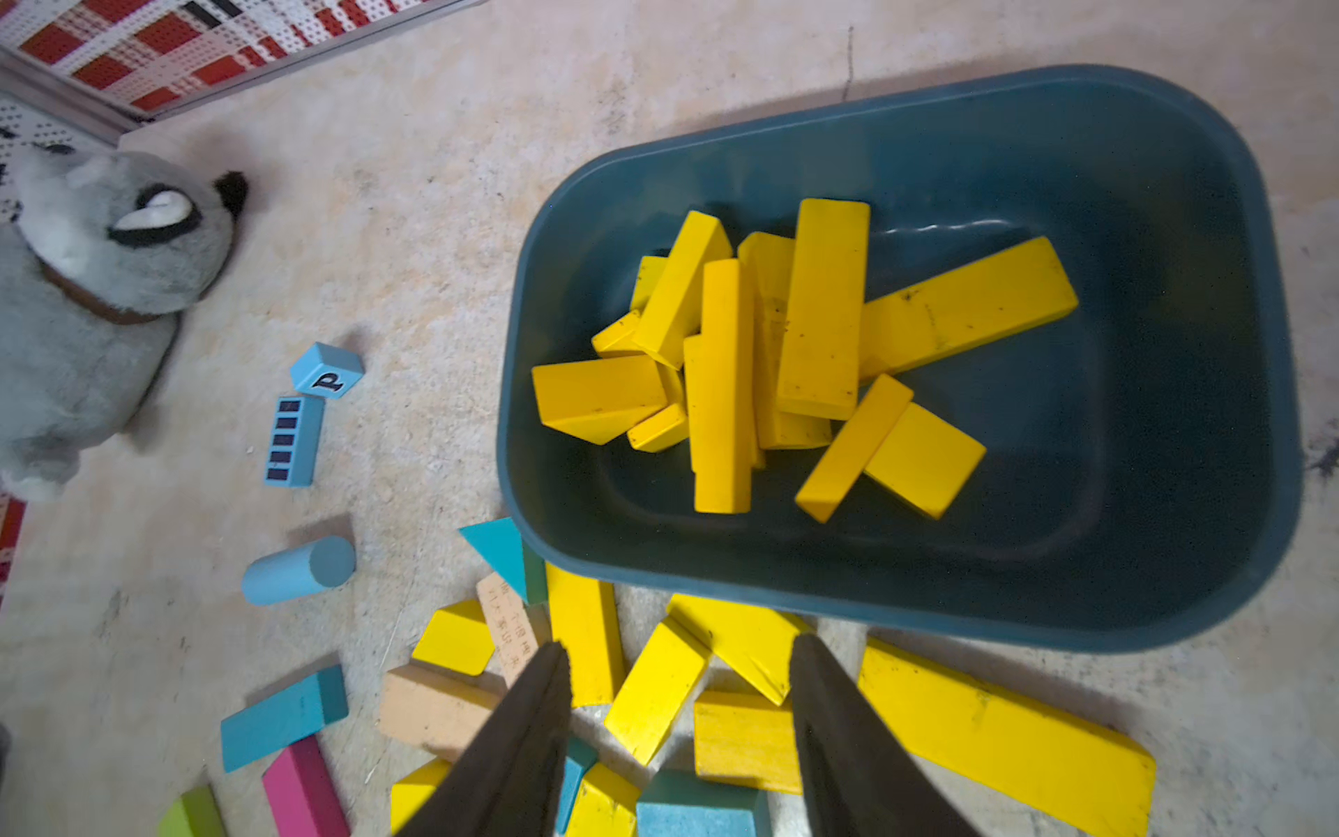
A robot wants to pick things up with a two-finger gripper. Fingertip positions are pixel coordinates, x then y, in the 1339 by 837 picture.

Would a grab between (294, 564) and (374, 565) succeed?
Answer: No

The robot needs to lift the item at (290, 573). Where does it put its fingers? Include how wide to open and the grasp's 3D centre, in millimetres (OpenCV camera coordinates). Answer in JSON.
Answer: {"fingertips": [[312, 529], [314, 613]], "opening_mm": 49, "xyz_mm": [-232, 96, 302]}

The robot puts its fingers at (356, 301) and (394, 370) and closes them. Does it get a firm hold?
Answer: No

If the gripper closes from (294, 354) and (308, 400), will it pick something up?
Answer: No

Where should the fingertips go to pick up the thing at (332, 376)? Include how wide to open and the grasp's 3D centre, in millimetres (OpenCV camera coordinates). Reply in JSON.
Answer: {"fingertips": [[328, 338], [359, 409]], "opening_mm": 63, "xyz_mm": [-227, -25, 322]}

